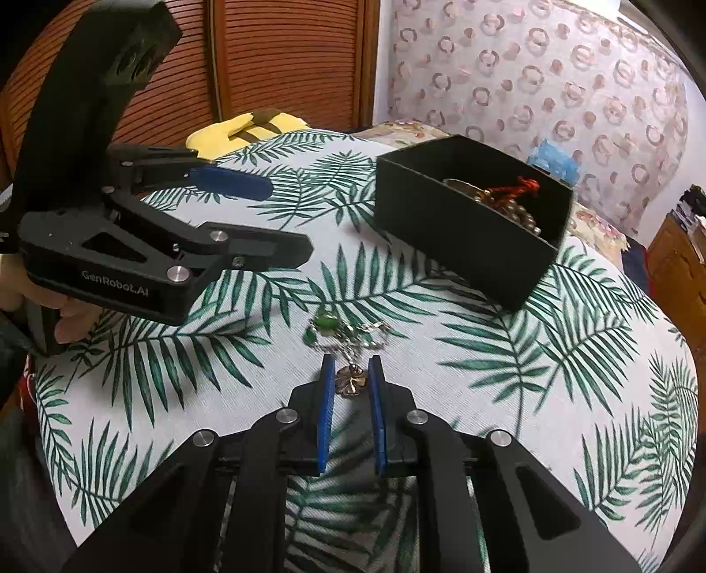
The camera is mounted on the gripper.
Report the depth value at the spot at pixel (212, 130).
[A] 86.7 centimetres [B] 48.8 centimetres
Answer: [B] 48.8 centimetres
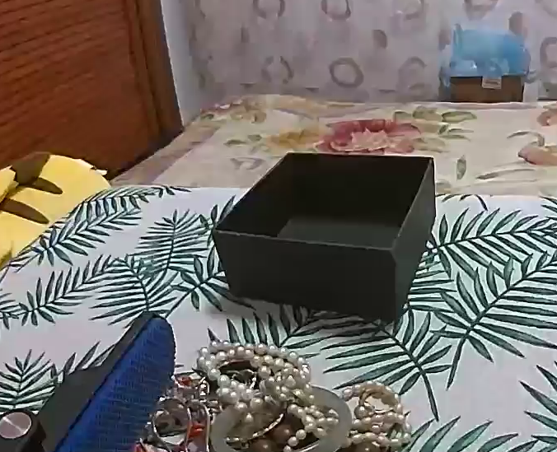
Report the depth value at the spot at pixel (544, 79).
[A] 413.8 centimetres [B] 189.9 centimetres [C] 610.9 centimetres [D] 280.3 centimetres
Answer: [B] 189.9 centimetres
